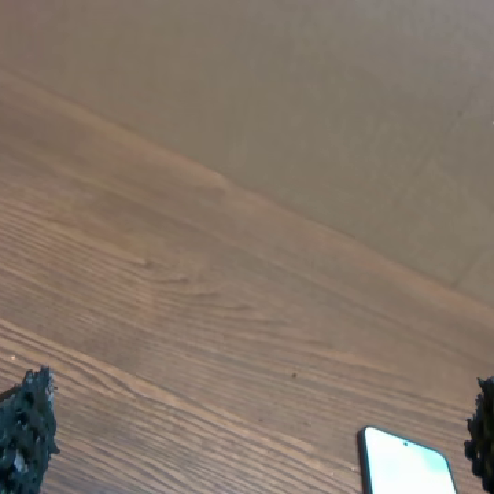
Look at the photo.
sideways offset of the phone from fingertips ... right 100 mm
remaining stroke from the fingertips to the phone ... 147 mm
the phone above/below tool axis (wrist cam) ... down 212 mm
